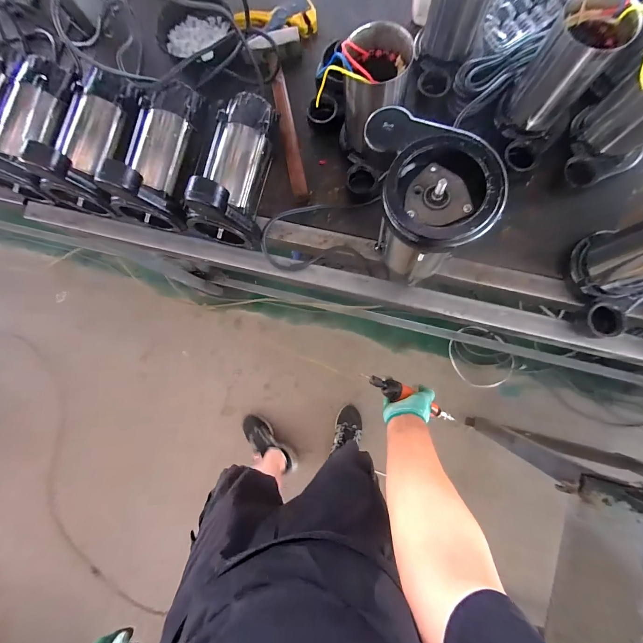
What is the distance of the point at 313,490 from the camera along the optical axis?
636 millimetres

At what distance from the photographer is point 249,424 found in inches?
48.64

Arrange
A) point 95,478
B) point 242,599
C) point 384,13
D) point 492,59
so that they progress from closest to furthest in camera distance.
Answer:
point 242,599 < point 492,59 < point 384,13 < point 95,478

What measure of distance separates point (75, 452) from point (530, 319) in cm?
191.0

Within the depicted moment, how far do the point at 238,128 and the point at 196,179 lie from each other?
15.3 cm

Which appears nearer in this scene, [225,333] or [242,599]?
[242,599]

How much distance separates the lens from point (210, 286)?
50.05 inches

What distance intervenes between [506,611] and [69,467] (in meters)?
1.849

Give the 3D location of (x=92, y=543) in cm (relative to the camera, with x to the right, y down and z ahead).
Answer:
(-104.7, 101.5, 137.9)

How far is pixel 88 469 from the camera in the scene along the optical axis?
1444mm

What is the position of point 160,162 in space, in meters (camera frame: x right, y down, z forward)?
(-0.271, -0.268, 0.507)

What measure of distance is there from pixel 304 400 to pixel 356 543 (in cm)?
86.5

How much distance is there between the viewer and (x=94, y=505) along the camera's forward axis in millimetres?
1405

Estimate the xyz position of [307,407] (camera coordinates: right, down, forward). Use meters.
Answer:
(-0.059, 0.364, 1.282)

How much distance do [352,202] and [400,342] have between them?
0.822m

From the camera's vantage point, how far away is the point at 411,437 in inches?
19.76

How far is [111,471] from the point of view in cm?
143.8

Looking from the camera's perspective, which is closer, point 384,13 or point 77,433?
point 384,13

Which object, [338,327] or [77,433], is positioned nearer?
[338,327]

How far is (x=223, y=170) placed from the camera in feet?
1.623

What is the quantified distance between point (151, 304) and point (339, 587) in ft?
4.596

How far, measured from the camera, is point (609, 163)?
471 millimetres

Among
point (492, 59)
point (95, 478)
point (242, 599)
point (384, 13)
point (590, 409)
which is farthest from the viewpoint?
point (95, 478)
